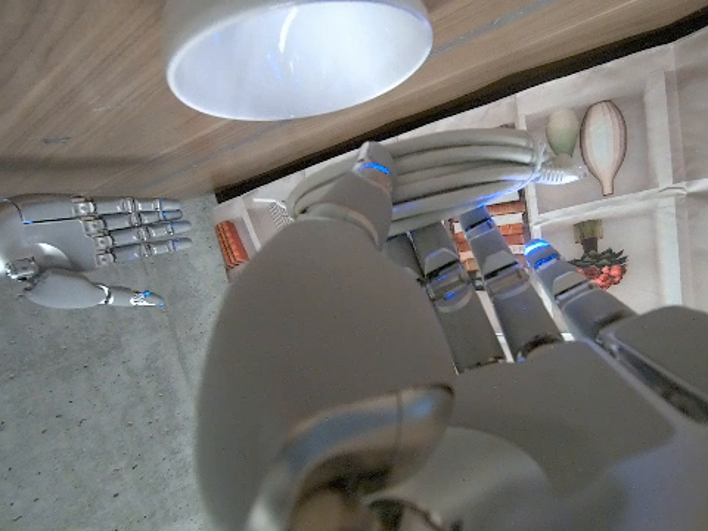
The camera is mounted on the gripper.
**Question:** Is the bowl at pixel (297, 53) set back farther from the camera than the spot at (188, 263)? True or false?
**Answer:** false

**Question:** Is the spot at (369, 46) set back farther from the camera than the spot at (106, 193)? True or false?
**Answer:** false

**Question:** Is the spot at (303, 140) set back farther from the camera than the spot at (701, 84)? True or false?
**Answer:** true

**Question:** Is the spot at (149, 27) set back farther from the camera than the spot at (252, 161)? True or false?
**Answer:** false

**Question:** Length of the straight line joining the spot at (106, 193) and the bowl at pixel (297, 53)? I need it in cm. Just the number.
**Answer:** 65

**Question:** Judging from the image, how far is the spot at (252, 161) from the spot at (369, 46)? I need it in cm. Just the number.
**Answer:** 54

